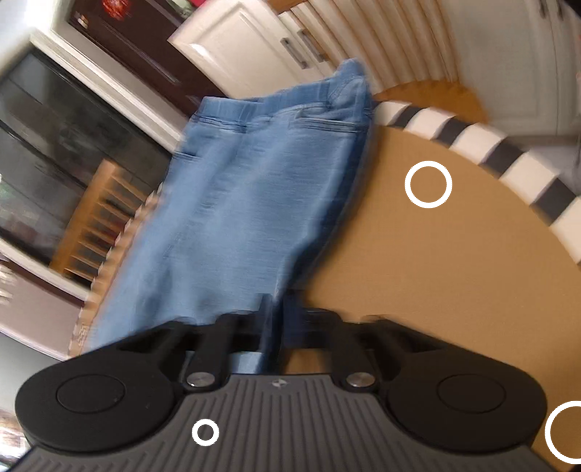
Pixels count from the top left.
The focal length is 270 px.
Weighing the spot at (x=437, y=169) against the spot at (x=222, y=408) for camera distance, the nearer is the spot at (x=222, y=408).
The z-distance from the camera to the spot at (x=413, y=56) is 62.4 cm.
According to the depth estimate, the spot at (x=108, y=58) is 143.1 cm from the camera.
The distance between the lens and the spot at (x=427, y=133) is 17.3 cm.
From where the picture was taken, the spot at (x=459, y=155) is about 14.7 cm away.
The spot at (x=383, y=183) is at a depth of 18.1 cm.
